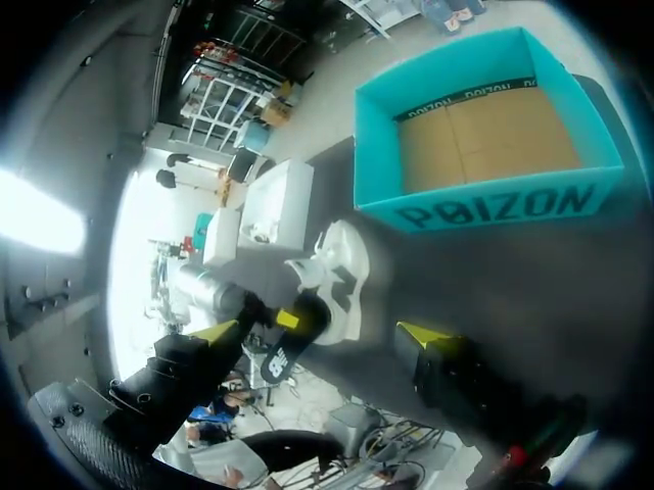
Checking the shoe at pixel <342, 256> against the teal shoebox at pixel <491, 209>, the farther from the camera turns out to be the shoe.
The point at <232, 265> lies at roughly 1.3 m from the camera.
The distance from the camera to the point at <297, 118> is 2.7 m.
